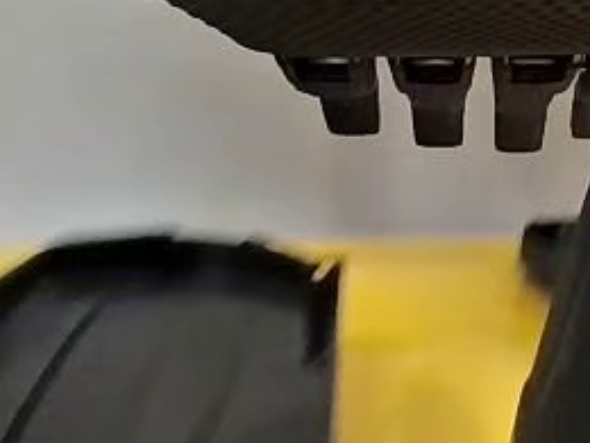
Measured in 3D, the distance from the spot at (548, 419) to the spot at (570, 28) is 2 in.
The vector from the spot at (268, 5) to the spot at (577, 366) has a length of 2 in.
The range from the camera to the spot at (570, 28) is 3 in.
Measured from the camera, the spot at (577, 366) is 3 in away.
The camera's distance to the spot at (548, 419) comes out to 3 in.
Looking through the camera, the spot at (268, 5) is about 3 in away.
